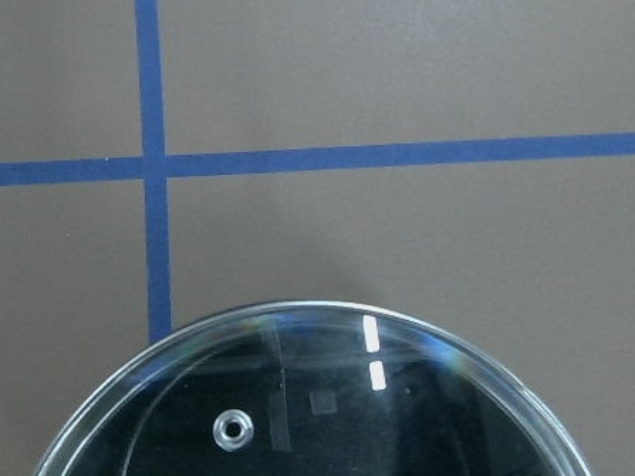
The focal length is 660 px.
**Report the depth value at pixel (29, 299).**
28.3cm

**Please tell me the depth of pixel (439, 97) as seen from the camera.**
30.8cm

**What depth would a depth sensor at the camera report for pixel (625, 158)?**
31.2cm

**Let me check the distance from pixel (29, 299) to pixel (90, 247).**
3.5cm

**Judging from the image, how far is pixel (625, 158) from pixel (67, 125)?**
25.3cm

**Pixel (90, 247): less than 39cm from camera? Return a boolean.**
true

